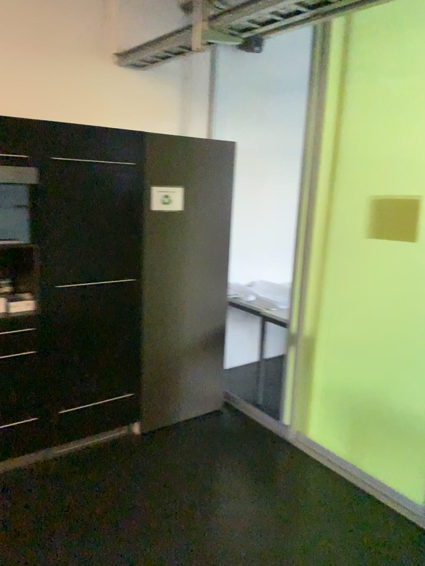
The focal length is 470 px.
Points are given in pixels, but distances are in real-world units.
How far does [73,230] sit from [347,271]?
1.51m

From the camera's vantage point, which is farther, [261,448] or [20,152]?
[261,448]

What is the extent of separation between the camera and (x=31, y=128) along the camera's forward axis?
7.58 ft

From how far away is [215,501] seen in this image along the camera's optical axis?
2.41m

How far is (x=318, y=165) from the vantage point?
8.78ft

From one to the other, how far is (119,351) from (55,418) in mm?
514

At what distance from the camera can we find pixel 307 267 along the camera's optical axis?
111 inches

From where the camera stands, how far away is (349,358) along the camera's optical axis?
2615 mm

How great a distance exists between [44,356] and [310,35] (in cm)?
248

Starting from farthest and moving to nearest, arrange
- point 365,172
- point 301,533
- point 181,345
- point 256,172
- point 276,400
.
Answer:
point 256,172 → point 276,400 → point 181,345 → point 365,172 → point 301,533

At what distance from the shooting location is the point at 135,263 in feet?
9.20

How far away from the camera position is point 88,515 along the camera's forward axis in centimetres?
227

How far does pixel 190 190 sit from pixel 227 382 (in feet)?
6.28

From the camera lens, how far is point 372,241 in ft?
8.00

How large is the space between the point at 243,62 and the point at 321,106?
1.41 metres

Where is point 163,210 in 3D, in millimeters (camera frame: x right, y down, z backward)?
(-291, -406, -2850)

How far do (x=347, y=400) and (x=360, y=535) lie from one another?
26.8 inches

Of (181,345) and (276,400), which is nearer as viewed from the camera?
(181,345)

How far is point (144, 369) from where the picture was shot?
9.78ft

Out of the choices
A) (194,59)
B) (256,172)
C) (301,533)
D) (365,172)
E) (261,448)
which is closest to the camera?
(301,533)

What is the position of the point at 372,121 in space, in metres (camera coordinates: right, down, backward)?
(0.81, -0.79, -2.38)

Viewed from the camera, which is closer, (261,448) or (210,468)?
(210,468)

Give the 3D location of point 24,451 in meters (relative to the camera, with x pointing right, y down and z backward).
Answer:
(-1.06, 0.99, -2.67)
